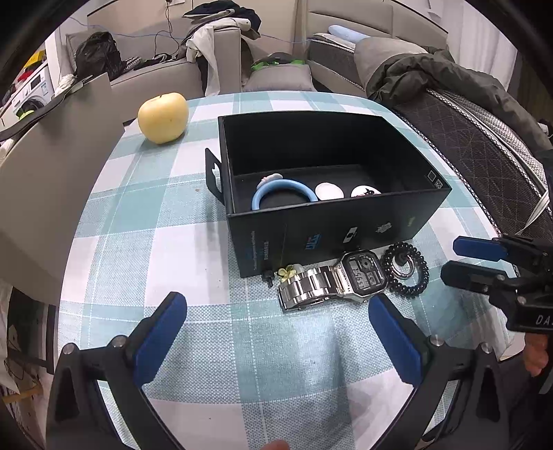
Which one is more in the foreground, the spot at column 424, row 86 or the spot at column 348, row 338?
The spot at column 348, row 338.
The spot at column 260, row 313 or the spot at column 139, row 217, farther from camera?
The spot at column 139, row 217.
Which of the spot at column 172, row 136 and the spot at column 380, row 225 is at the front, depth-wise?
The spot at column 380, row 225.
Please tell me the depth of the spot at column 360, row 249 as seen from the camera.
Approx. 6.6 inches.
How far are the spot at column 380, row 225 and the spot at column 360, row 249 from each other?
Approx. 1.3 inches.
The spot at column 424, row 86 from the spot at column 348, row 338, distance?
Approx. 31.3 inches.
